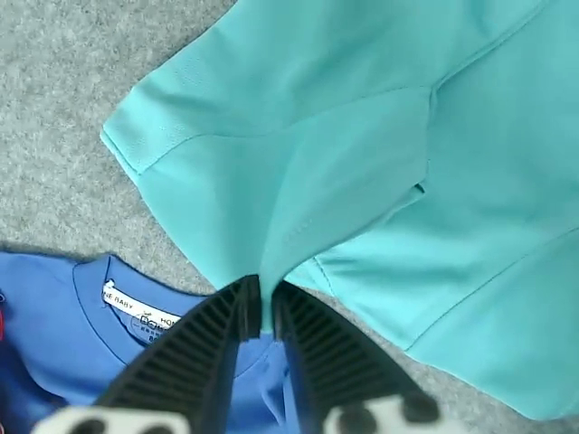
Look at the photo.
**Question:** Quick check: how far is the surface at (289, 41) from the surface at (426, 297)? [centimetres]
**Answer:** approx. 13.9 cm

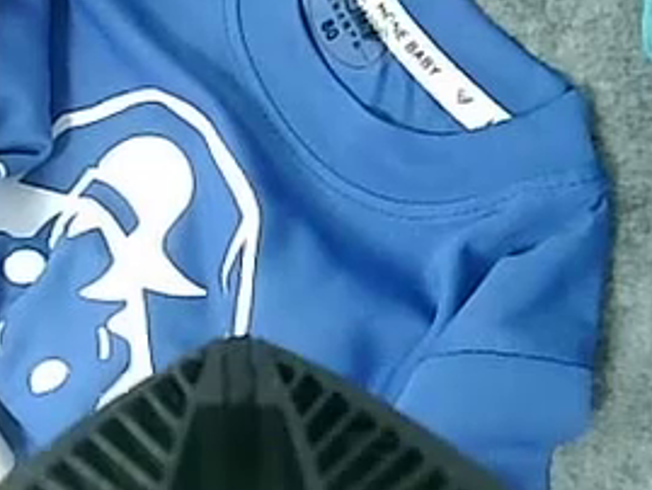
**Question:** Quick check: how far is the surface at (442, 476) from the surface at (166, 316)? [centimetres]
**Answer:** approx. 20.4 cm

